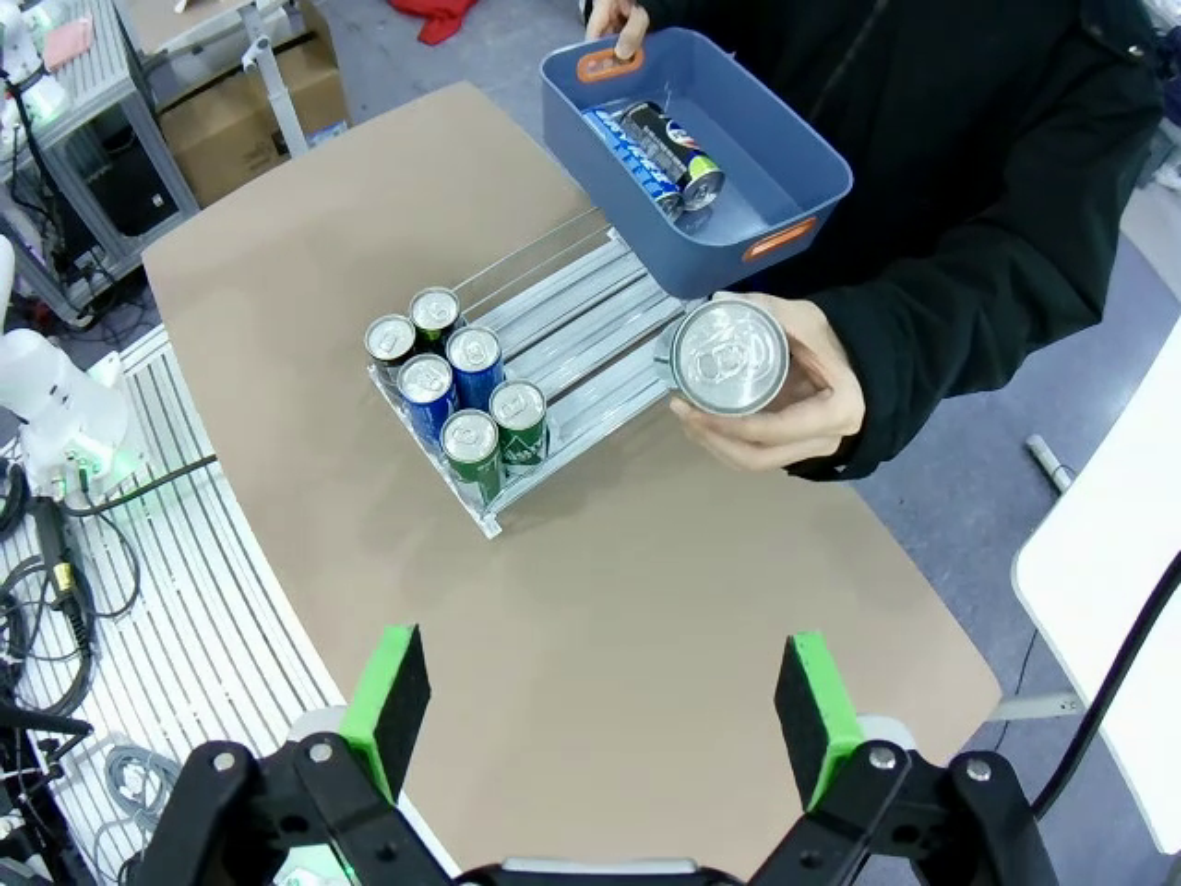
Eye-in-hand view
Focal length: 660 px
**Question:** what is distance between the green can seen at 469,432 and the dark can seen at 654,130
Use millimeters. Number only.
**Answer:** 354

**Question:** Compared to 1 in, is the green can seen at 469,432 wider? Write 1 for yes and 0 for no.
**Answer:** 1

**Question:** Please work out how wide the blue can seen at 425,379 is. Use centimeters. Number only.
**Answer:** 4.5

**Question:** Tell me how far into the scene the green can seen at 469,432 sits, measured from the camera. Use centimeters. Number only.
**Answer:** 58.3

